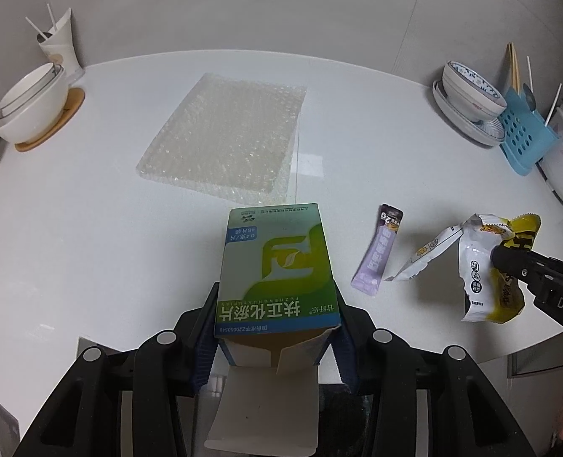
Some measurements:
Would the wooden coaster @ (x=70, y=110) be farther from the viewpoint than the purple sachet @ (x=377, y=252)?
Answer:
yes
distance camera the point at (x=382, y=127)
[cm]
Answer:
35.1cm
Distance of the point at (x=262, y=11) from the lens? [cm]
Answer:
35.5cm
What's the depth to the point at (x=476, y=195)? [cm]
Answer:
31.3cm
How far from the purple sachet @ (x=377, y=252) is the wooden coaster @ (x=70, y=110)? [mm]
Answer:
550mm
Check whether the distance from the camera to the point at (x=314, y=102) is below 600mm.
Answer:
yes
